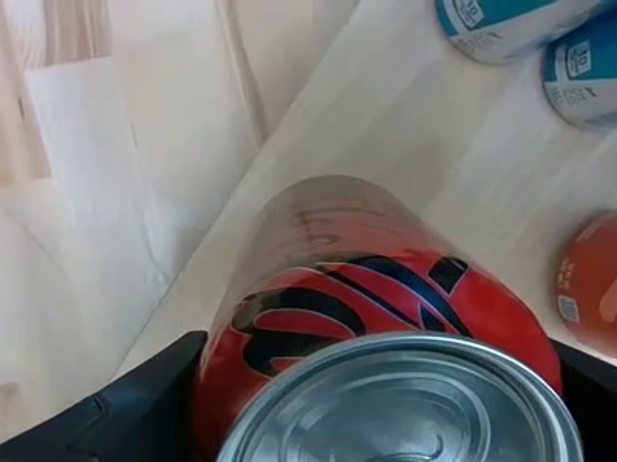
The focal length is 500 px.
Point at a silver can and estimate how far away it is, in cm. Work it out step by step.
Position in the image: (401, 453)
Edge pixels: (224, 444), (579, 444)
Size in the image = 579 - 224 = 355 px
Real size ≈ 5.2 cm
Distance from the camera = focal length · real size / size in the image = 500 · 5.2 / 355 = 7.3 cm
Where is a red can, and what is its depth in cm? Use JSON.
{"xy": [348, 272], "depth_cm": 7.6}
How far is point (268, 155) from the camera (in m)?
0.20
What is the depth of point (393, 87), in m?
0.21
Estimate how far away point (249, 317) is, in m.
0.08
